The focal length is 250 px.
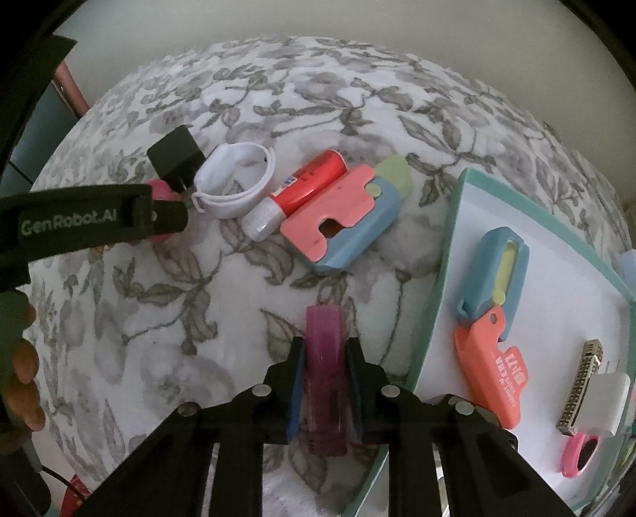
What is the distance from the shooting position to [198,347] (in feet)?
0.413

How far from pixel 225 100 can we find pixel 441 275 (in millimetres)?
266

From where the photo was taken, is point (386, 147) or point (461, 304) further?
point (386, 147)

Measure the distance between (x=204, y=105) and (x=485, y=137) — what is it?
0.962ft

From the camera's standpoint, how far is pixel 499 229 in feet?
0.395

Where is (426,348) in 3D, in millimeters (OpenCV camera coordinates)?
(45, 29, 95)

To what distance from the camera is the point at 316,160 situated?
139mm

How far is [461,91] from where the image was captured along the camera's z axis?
0.656 feet

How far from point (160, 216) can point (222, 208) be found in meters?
0.040

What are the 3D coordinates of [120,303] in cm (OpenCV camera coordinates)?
(-14.9, 1.7, 13.5)

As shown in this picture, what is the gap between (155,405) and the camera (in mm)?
114

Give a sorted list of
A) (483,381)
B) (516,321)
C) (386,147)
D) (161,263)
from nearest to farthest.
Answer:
(483,381) < (516,321) < (161,263) < (386,147)

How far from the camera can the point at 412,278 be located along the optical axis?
0.442 ft

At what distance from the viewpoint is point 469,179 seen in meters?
0.128

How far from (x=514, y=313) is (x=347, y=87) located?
0.248 m

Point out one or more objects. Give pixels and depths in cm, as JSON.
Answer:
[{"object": "translucent magenta plastic bar", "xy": [324, 353], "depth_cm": 11.3}, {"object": "teal-rimmed white tray", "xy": [449, 254], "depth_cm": 10.6}]

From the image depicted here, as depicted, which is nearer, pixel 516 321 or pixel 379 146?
pixel 516 321

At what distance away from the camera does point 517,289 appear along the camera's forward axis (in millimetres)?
110
